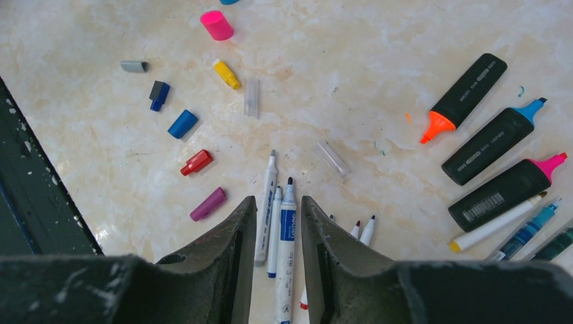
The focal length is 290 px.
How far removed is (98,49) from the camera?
14.55 inches

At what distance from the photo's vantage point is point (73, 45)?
38.0 cm

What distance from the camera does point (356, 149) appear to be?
10.99 inches

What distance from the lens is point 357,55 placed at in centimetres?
29.5

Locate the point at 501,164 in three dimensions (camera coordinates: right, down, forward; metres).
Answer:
(0.186, 0.000, 0.250)

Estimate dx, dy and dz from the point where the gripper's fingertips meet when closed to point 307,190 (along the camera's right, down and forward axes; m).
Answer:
(0.024, 0.005, 0.133)

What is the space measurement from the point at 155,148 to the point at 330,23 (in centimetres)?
23.5

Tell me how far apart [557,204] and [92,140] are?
472mm

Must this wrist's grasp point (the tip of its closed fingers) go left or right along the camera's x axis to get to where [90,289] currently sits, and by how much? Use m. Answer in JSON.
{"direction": "left", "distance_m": 0.018}

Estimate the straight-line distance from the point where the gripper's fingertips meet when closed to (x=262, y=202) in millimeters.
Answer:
133

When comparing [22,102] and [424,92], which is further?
[22,102]

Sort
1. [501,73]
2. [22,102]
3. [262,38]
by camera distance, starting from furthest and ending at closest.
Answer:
[22,102], [262,38], [501,73]

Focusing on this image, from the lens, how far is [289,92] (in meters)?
0.304

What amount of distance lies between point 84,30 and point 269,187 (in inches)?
13.20

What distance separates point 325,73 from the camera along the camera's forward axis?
29.9 cm

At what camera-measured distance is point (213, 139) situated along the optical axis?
12.31 inches

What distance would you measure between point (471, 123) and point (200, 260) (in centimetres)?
27.3

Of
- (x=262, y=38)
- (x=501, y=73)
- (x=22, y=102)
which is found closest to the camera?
(x=501, y=73)

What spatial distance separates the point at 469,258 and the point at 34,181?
1.567 feet

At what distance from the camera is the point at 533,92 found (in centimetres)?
25.5

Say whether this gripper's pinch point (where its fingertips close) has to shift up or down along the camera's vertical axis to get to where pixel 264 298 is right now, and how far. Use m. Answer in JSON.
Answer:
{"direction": "down", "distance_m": 0.106}

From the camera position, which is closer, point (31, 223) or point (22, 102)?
point (31, 223)

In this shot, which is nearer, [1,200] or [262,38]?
[262,38]

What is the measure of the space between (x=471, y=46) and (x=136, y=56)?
369 mm

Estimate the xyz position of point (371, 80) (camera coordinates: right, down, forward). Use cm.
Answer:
(8.3, -8.2, 28.8)

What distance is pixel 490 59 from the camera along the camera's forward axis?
25.6 centimetres

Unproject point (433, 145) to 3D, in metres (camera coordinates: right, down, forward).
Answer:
(0.134, -0.017, 0.265)
